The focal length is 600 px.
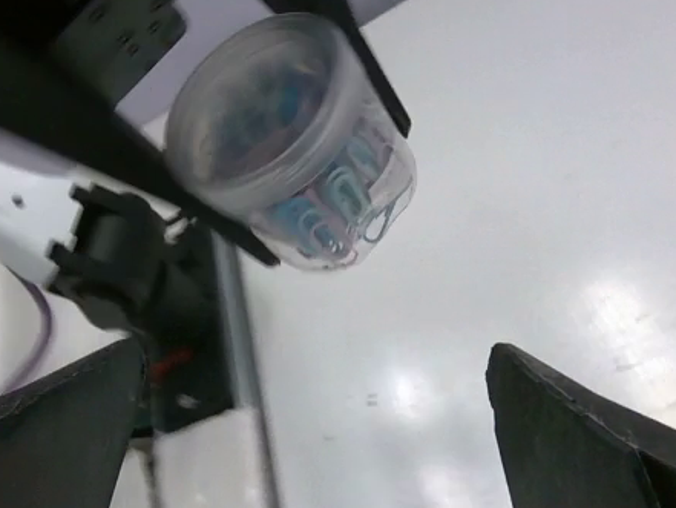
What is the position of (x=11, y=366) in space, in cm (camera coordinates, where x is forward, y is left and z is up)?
(63.5, 35.1, -12.0)

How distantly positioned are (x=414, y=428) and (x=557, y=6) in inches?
14.76

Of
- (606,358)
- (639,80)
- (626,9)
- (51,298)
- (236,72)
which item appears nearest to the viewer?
(236,72)

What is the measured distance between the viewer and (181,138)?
174 mm

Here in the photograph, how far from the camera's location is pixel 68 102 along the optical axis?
0.468ft

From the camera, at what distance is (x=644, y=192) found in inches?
15.76

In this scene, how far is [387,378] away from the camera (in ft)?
1.382

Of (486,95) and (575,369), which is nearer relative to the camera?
(575,369)

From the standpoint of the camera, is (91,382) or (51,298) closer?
(91,382)

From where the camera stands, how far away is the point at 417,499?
0.369 m

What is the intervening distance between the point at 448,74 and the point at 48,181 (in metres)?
0.342

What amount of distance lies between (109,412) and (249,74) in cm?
10.0

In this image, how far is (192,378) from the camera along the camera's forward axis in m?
0.487

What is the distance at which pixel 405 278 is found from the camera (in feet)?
1.495

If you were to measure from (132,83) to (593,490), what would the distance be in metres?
0.182

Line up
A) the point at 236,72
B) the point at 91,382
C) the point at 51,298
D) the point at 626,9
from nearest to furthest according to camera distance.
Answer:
1. the point at 91,382
2. the point at 236,72
3. the point at 626,9
4. the point at 51,298

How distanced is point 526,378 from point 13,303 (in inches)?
27.79

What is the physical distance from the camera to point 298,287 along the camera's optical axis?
0.500 m

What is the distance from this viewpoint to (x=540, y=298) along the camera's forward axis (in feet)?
1.307

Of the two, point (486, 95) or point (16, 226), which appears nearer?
point (16, 226)

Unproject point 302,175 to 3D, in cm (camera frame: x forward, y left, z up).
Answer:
(15.3, 0.9, 2.0)

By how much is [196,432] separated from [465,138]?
31.8cm

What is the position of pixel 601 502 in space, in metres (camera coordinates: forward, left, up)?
(0.084, -0.038, -0.036)
